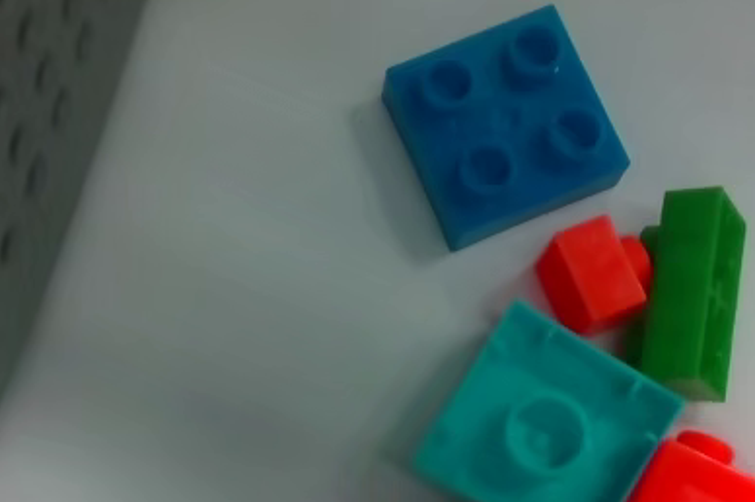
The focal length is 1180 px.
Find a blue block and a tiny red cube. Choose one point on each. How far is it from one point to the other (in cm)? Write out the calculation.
Blue block: at (501, 121), depth ≈ 19.3 cm
Tiny red cube: at (592, 271), depth ≈ 18.5 cm
Offset across the image ≈ 2.8 cm
Depth offset = 19.3 - 18.5 = 0.8 cm
Total distance = sqrt(offset across the image^2 + depth offset^2) = sqrt(2.8^2 + 0.8^2) = 2.9 cm
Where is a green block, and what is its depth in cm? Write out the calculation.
Location: (695, 255)
Edges: (680, 391), (702, 190)
Size in pixels = sqrt((702 - 680)^2 + (391 - 190)^2) = 202 px
Actual size ≈ 3.2 cm
Distance from the camera = focal length * actual size / size in pixels = 1180 * 3.2 / 202 = 18.7 cm
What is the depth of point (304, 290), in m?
0.196
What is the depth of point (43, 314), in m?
0.193
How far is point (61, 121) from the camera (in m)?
0.166
